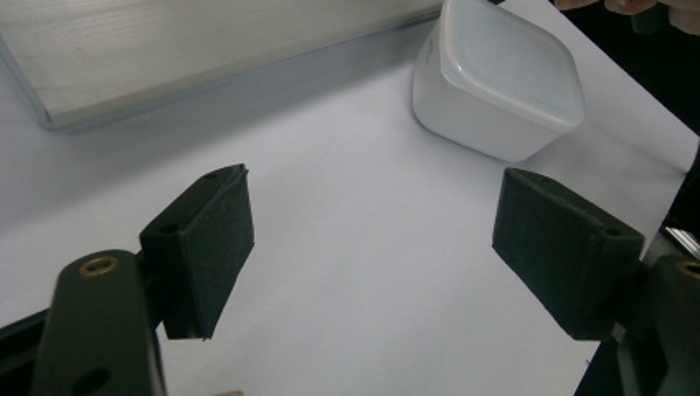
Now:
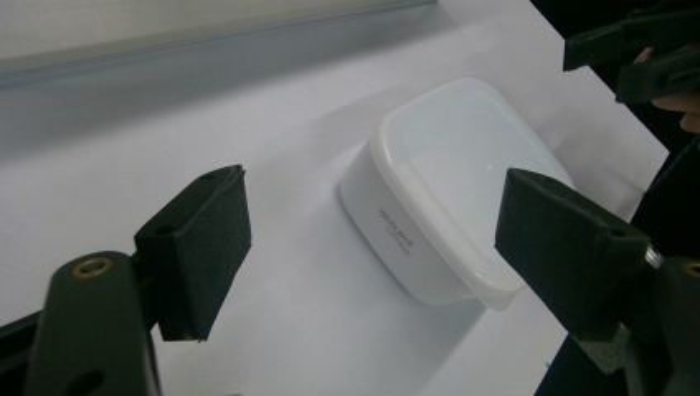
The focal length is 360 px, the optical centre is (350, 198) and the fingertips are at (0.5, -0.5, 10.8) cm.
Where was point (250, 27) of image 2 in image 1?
[289, 53]
